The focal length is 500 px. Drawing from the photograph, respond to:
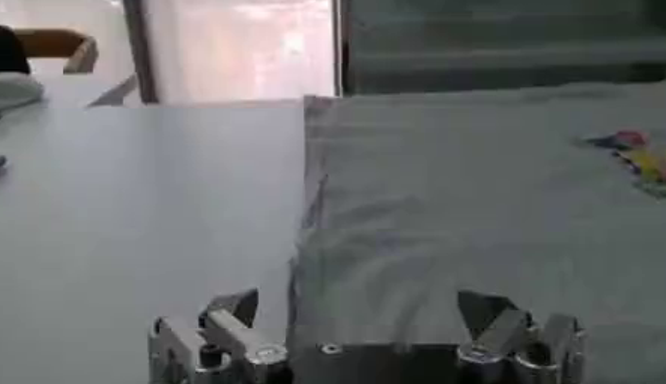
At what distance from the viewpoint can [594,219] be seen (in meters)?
0.346

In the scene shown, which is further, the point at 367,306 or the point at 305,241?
the point at 305,241

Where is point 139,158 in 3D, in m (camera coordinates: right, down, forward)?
(-0.188, -0.032, 0.479)

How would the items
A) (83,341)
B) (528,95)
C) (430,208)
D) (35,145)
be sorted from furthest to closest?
(528,95)
(35,145)
(430,208)
(83,341)

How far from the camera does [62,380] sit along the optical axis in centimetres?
23.2

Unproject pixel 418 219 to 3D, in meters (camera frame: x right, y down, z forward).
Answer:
(0.061, 0.019, 0.354)

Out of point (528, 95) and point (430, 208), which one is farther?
point (528, 95)

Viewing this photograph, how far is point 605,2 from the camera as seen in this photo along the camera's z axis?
4.820 feet

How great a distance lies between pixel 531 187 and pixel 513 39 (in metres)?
1.001

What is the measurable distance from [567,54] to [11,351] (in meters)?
1.205

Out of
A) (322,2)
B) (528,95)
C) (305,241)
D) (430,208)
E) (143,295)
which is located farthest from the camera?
(322,2)

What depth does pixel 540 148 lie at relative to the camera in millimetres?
465

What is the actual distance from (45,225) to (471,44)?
3.631ft

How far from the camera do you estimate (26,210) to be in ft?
1.276

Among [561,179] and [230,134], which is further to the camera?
[230,134]

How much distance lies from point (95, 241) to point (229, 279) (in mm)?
113

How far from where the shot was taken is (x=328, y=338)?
0.827ft

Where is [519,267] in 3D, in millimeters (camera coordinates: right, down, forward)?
(111, 45, 298)

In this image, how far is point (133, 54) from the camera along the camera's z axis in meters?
1.758

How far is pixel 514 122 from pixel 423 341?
0.352 metres

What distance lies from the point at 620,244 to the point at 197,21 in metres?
1.670

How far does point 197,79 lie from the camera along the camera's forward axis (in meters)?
1.803

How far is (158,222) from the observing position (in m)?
0.364
